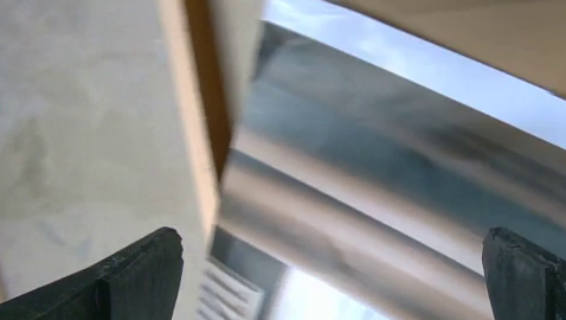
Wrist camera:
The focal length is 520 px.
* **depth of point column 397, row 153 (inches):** 8
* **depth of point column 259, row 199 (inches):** 10
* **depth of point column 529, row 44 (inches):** 7
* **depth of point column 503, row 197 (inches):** 8
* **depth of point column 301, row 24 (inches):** 9
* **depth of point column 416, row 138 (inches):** 8
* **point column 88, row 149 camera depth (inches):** 14
